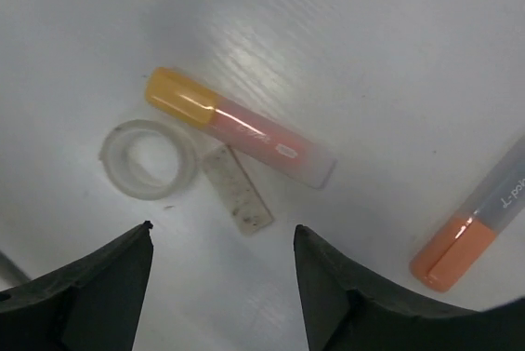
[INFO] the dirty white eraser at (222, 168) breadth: 2.0 cm.
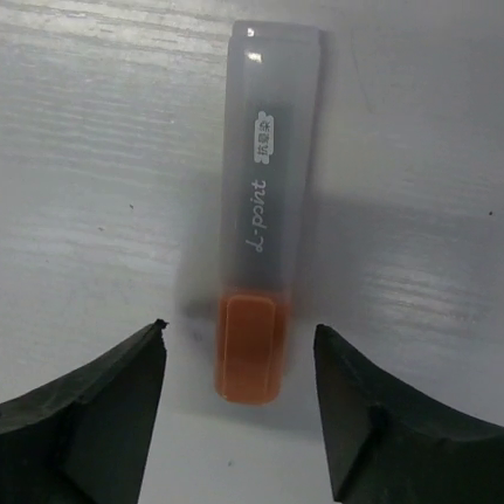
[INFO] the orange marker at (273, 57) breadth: 2.3 cm.
